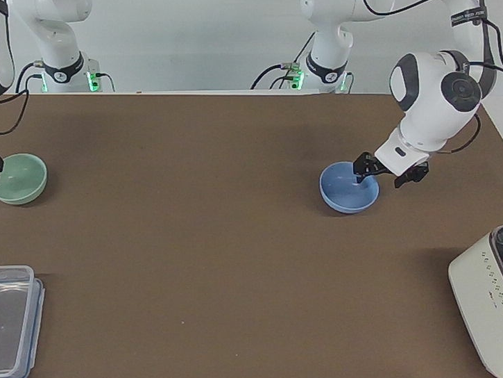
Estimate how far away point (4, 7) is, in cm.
78.8
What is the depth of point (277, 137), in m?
1.16
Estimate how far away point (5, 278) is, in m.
0.91
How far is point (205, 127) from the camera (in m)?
1.18
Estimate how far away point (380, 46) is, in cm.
190.7
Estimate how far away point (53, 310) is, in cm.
87.5
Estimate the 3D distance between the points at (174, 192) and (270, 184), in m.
0.24
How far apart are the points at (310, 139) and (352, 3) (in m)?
0.37
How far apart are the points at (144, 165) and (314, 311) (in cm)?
53.5
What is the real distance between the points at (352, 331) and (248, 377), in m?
0.23
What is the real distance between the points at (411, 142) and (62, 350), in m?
0.78
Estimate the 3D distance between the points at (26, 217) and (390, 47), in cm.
170.0
